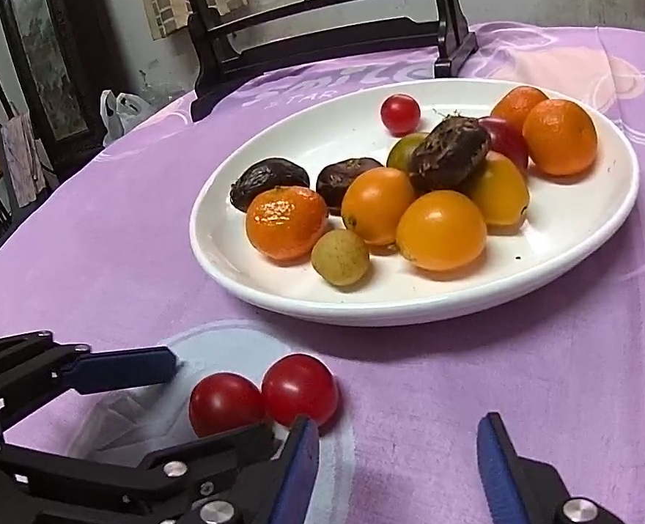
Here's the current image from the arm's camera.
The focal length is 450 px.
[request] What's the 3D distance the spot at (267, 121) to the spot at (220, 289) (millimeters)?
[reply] 251 millimeters
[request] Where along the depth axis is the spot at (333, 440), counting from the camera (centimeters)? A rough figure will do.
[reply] 16 centimeters
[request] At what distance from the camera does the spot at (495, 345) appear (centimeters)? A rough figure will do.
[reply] 17 centimeters
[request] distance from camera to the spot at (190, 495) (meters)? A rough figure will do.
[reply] 0.12 meters
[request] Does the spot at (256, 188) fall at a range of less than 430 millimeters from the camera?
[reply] yes
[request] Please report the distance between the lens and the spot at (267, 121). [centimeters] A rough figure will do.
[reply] 45 centimeters
